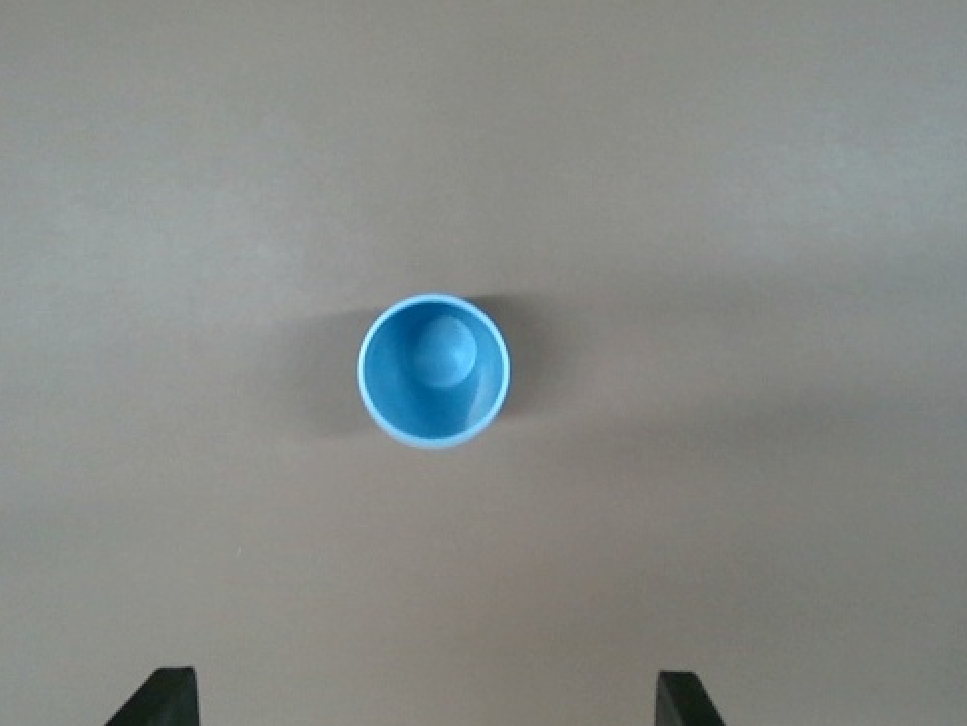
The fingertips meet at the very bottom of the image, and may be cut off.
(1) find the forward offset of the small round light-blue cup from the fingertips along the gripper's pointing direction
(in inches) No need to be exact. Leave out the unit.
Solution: 13
